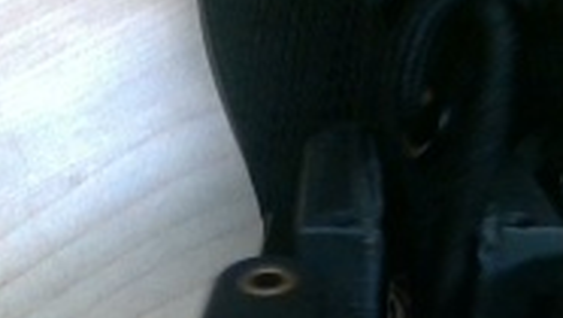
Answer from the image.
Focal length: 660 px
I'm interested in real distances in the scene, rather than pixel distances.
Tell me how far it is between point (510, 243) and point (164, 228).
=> 12.3cm
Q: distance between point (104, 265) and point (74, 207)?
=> 1.8cm
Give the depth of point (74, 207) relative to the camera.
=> 18.6cm
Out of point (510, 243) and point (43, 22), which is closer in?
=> point (510, 243)
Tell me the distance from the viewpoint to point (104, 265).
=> 18.2cm
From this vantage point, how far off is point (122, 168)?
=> 18.7cm
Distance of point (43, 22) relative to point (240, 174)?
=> 7.4cm
